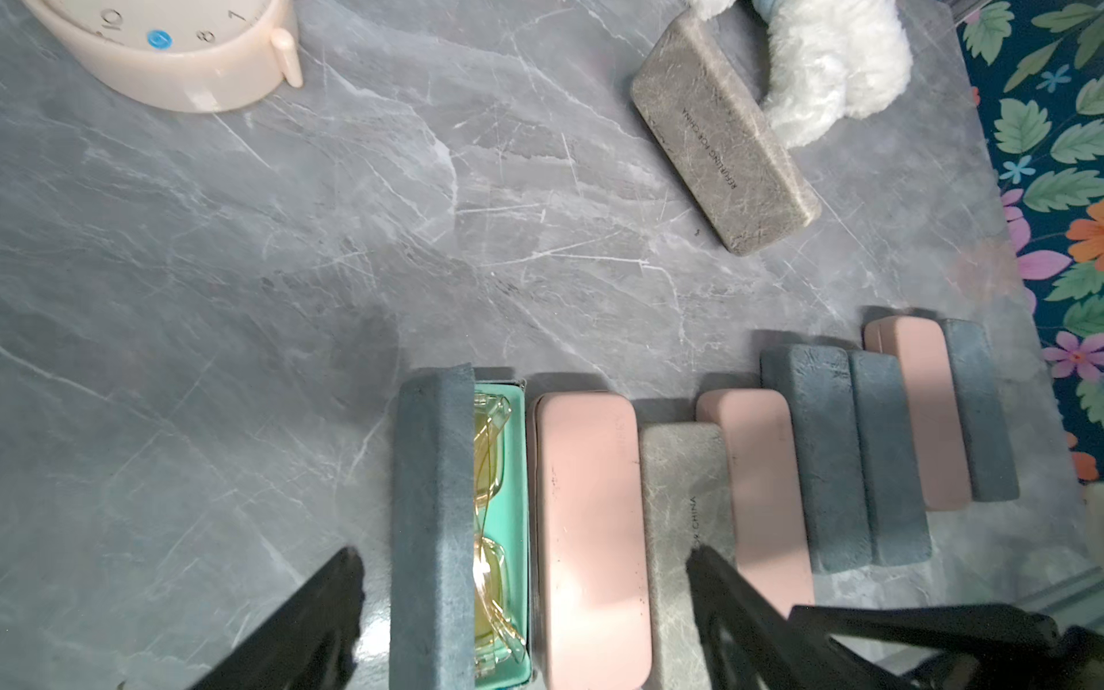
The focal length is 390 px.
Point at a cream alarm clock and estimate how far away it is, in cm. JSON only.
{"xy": [193, 56], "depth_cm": 20.5}
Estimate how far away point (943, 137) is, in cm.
49.5
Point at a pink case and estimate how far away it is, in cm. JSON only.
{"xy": [592, 566], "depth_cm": 22.7}
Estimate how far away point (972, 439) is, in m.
0.365
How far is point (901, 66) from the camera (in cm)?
37.9
